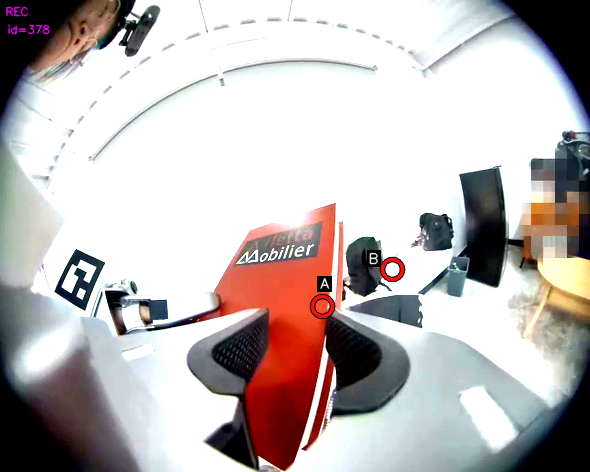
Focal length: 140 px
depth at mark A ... 112 mm
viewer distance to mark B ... 1063 mm
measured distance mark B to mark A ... 1272 mm
